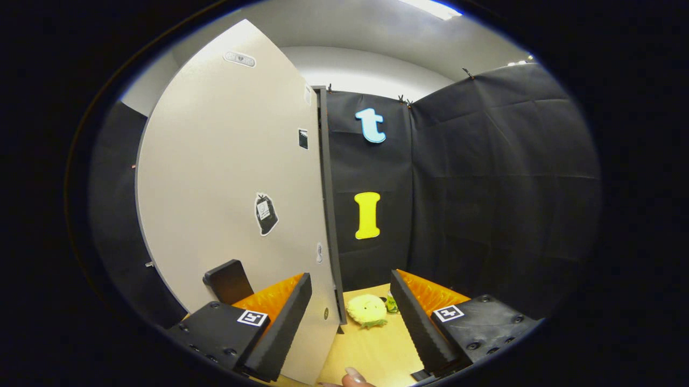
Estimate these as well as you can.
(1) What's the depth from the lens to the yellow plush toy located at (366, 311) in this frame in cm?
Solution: 58.3
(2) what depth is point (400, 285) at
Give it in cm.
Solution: 11.4
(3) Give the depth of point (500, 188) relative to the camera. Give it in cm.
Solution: 59.3
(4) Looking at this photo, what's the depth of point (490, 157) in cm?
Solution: 62.7
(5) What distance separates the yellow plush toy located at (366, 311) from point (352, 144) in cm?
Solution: 106.3
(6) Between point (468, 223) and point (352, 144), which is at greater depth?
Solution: point (352, 144)
